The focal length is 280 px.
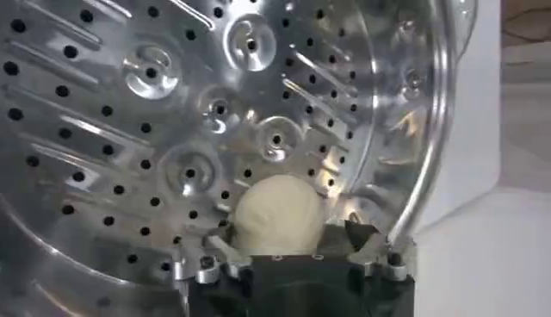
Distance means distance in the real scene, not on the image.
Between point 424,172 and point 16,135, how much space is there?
0.849 feet

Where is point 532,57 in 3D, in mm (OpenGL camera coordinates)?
(1059, 436, -1153)

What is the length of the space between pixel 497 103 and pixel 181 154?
0.621 metres

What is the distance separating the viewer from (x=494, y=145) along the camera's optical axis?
1.869 feet

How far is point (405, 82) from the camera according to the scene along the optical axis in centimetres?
22.0

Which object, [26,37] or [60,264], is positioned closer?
[26,37]

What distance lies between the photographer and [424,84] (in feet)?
0.674

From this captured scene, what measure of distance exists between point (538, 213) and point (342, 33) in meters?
0.558

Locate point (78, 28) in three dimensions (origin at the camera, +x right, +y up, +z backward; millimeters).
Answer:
(-113, 76, -158)

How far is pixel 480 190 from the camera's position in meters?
0.584

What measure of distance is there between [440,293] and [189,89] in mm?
462

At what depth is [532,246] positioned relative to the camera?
45.8 centimetres

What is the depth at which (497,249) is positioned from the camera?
0.469m

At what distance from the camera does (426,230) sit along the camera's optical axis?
0.543 meters

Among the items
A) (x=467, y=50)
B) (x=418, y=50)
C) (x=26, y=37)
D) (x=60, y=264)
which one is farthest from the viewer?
(x=467, y=50)

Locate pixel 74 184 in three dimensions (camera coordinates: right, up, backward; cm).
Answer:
(-12.7, -1.4, -17.4)

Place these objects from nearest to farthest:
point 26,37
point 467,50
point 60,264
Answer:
1. point 26,37
2. point 60,264
3. point 467,50

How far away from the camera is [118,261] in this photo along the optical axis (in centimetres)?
19.2

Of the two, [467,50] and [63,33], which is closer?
[63,33]

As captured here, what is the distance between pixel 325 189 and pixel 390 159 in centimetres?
6.0

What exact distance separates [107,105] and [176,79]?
0.148ft

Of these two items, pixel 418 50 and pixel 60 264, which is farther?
pixel 418 50

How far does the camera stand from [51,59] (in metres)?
0.157
